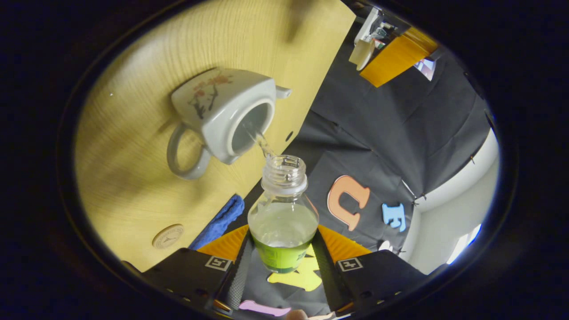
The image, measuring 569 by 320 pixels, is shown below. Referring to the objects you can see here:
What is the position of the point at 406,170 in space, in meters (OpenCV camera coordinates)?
(1.168, 0.069, 1.020)

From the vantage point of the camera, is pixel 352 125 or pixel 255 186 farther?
pixel 352 125

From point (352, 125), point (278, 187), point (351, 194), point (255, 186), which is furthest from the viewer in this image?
point (352, 125)

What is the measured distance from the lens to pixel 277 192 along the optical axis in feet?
0.315

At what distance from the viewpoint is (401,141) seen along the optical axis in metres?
0.842

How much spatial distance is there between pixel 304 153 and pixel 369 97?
2.082ft

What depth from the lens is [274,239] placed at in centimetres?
9.7

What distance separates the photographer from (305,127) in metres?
1.016

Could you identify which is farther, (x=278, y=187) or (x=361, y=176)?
(x=361, y=176)

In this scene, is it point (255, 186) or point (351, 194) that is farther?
point (351, 194)

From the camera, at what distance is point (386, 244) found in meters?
0.740

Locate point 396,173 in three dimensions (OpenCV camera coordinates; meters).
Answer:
(1.097, 0.106, 1.099)

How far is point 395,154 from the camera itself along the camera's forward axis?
3.188 feet

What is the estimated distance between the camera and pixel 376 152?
3.506ft

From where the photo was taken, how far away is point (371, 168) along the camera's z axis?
40.24 inches

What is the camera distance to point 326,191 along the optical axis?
2.609 feet

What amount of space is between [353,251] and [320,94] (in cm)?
109.8

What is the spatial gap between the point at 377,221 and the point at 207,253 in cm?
114.2

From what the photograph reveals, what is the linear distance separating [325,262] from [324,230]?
4.4cm

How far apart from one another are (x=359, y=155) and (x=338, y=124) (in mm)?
336

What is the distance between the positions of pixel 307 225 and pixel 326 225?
709 millimetres

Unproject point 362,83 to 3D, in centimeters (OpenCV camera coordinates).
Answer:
(47.7, -58.0, 66.8)

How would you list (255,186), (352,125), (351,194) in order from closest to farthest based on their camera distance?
1. (255,186)
2. (351,194)
3. (352,125)
